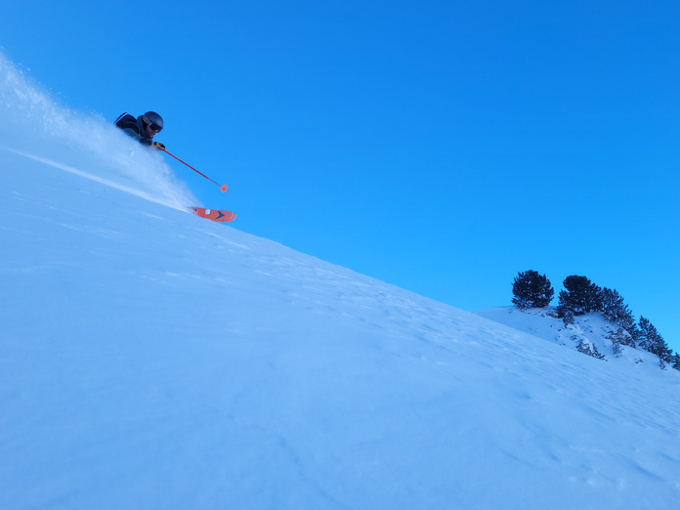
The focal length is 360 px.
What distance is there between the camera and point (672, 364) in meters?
21.6

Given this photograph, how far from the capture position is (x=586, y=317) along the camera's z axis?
25384mm

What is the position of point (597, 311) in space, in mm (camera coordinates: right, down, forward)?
(18174, 3997, 25776)

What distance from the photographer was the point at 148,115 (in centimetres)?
908

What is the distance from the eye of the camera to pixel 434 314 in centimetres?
568

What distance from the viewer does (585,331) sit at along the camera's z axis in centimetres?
2294

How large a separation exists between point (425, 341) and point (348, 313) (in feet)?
2.57

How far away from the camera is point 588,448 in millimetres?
1920

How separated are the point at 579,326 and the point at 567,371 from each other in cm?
2355

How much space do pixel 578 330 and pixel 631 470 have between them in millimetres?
24562

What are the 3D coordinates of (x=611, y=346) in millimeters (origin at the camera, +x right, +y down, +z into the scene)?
(15184, 5142, 20410)

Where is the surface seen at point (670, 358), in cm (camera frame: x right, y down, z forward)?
(1969, 616, 2171)

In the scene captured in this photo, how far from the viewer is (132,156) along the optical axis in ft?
31.4

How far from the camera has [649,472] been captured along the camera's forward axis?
1.83m

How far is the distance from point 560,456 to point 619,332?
2645 centimetres

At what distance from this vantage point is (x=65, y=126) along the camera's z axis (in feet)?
30.6

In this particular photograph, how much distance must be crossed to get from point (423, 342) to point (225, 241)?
3493 mm

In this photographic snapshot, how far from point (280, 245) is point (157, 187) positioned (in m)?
4.08
